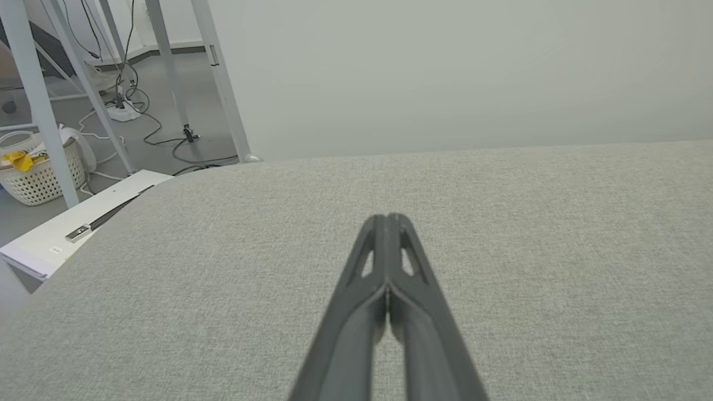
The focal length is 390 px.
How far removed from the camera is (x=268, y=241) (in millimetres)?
326

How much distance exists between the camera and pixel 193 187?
44.3 cm

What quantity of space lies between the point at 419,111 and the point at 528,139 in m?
0.181

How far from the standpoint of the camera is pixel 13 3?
766 mm

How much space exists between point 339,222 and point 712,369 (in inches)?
10.20

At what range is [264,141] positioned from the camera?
692 millimetres

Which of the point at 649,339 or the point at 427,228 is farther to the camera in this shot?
the point at 427,228

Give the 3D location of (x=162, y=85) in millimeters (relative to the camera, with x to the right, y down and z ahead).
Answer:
(-1039, -622, 2107)

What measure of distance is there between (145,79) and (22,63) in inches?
61.13

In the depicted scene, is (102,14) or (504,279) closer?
(504,279)

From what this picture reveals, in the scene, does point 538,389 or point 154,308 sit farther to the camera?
point 154,308

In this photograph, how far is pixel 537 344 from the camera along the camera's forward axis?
0.215 m

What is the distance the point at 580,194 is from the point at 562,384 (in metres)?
0.187

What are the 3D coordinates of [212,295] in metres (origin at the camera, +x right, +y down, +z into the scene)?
(-0.104, 0.069, 0.285)

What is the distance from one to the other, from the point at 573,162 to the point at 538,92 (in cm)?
23.6

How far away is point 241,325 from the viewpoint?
258mm

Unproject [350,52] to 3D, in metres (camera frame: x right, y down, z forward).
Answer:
(-0.009, -0.220, 0.575)

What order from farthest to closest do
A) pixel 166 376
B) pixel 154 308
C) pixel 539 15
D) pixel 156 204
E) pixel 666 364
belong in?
pixel 539 15 > pixel 156 204 > pixel 154 308 > pixel 166 376 > pixel 666 364

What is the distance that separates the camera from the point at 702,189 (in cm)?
31.1

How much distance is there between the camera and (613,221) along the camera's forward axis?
29.1 centimetres

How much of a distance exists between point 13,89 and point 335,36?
2404 mm

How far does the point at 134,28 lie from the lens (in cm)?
243.9

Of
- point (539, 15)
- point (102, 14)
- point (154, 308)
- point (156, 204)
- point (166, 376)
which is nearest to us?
point (166, 376)
